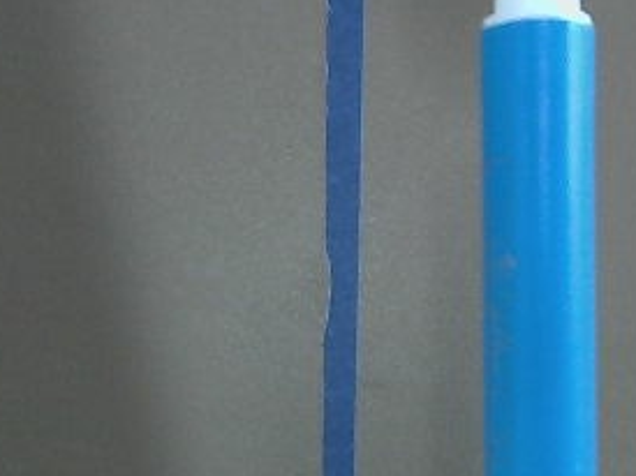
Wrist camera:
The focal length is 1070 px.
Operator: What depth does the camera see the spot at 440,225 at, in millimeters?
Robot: 312 millimeters.
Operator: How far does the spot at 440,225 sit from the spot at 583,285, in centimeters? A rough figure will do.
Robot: 18 centimeters.
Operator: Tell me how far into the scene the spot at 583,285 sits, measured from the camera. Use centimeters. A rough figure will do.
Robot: 13 centimeters.
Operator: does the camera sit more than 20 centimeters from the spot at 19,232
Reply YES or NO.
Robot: YES.
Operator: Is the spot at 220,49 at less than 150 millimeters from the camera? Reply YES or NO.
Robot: NO.
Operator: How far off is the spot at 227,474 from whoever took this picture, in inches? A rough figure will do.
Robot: 14 inches.
